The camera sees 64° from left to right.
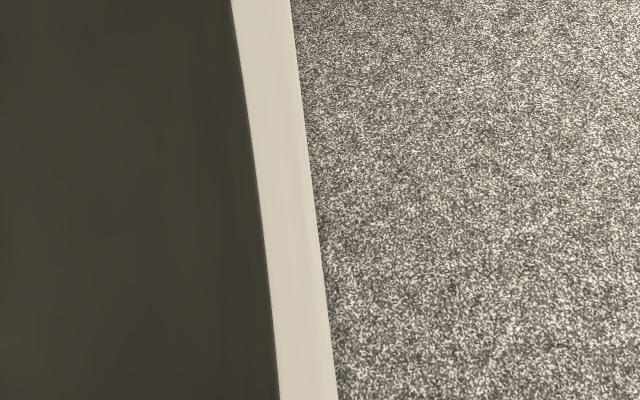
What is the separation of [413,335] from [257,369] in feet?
2.569

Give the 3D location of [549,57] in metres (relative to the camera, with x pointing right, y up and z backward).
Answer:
(0.855, 0.531, -1.924)

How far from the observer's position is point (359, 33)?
202.0 cm

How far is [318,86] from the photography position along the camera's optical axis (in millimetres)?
1913

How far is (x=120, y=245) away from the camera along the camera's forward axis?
12.52 inches

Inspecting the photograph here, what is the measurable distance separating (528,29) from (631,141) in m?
0.576

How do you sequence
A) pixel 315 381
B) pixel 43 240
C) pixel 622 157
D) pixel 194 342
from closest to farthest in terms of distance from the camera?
pixel 315 381
pixel 43 240
pixel 194 342
pixel 622 157

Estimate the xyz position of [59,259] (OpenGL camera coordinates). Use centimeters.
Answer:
(-12.2, -2.8, -24.2)

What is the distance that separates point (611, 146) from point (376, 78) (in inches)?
33.00

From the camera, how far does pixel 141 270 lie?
34.9 centimetres

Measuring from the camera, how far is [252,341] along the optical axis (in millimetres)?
798

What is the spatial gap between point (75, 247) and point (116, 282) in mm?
52

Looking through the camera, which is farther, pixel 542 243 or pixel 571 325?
pixel 542 243

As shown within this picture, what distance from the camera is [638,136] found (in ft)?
5.759

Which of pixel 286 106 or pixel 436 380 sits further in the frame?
pixel 436 380

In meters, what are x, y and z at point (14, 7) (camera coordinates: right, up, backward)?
(-0.136, 0.086, -0.230)

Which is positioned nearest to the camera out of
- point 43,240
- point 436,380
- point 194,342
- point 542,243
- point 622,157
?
point 43,240

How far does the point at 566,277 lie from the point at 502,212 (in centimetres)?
26.8

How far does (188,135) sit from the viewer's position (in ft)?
1.761

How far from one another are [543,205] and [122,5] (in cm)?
155.1

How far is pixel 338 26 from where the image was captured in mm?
2042

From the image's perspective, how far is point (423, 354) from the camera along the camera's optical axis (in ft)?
4.818

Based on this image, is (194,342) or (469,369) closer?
(194,342)
